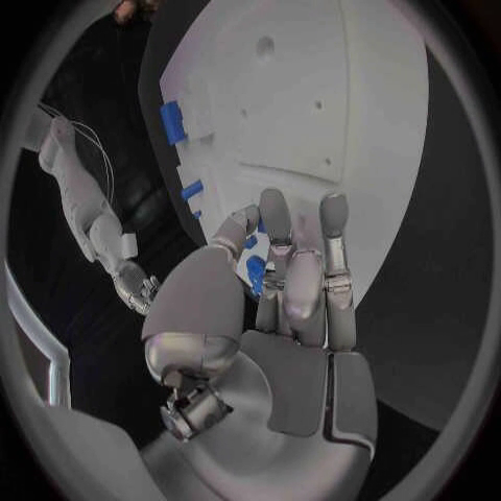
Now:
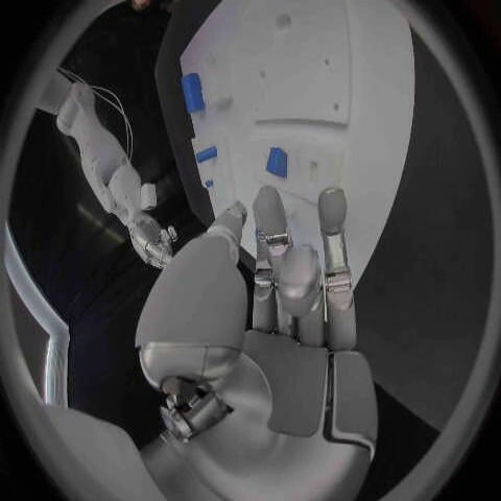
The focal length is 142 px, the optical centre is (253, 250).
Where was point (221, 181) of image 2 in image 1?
[210, 214]
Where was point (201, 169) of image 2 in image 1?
[190, 200]
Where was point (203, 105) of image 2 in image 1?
[184, 137]
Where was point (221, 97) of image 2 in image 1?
[203, 131]
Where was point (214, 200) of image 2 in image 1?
[205, 229]
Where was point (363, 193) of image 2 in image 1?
[355, 248]
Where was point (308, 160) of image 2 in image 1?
[297, 213]
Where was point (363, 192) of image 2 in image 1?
[355, 247]
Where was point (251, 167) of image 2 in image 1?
[238, 207]
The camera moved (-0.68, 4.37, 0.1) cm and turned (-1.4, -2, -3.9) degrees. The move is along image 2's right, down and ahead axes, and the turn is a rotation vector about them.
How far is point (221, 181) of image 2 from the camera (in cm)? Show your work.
Match in image 1: (210, 214)
Lens distortion: too large to triangulate
Depth by eye ≈ 26.8 cm
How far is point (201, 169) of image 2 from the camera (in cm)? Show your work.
Match in image 1: (190, 200)
Lens distortion: too large to triangulate
Depth by eye ≈ 31.4 cm
